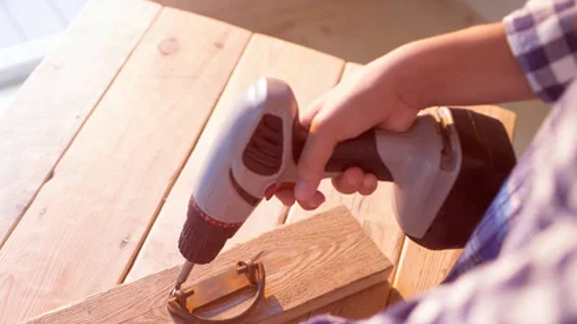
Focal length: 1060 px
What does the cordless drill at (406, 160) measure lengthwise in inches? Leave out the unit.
10.5
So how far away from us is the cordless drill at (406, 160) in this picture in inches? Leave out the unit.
35.6
